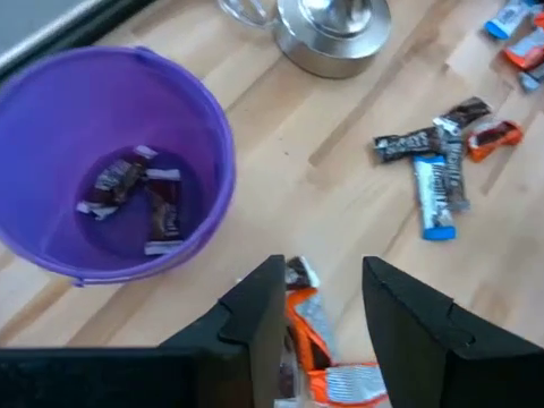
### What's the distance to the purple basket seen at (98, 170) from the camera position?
It's about 32.6 cm away.

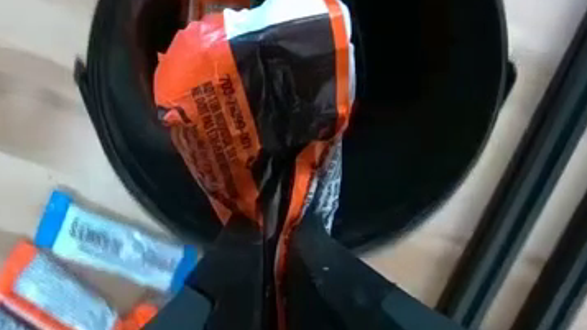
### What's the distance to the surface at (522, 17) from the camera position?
It's about 31.7 cm away.

